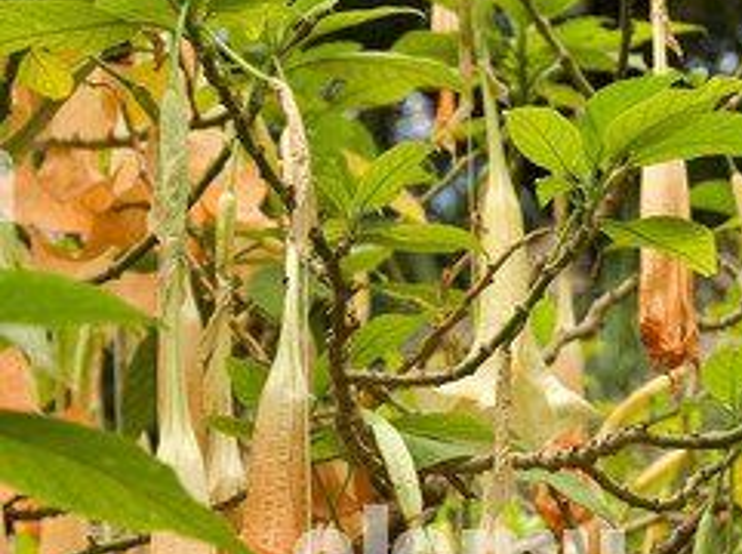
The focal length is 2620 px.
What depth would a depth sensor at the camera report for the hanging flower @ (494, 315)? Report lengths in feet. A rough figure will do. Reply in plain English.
About 4 feet from the camera.
